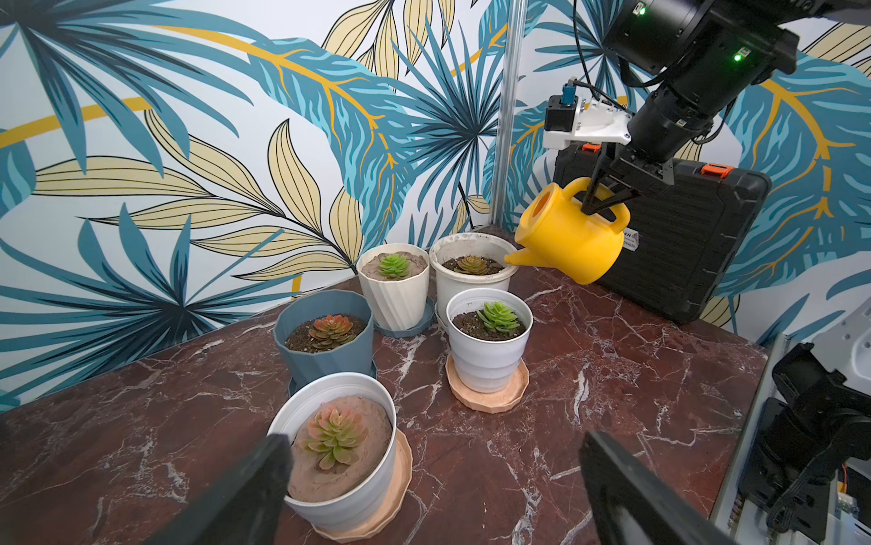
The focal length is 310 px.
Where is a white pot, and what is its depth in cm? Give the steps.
Position in the image: (485, 360)
Edge pixels: (449, 340), (527, 340)
Size in the image = 527 − 449 = 78 px
True size ≈ 11.1 cm
Distance from the camera = focal length × true size / size in the image = 310 × 11.1 / 78 = 44.1 cm
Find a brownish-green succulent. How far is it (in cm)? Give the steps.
Position in the image: (337, 430)
Edge pixels: (309, 435), (361, 442)
Size in the image = √((361 − 309)² + (442 − 435)²) = 52 px
True size ≈ 5.3 cm
Distance from the camera = focal length × true size / size in the image = 310 × 5.3 / 52 = 31.6 cm
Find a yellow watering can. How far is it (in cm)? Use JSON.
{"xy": [570, 241], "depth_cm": 41.9}
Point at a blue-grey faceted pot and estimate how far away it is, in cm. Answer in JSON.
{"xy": [331, 301], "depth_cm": 49.9}
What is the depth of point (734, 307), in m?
0.656
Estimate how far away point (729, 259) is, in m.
0.544
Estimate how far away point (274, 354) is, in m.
0.551
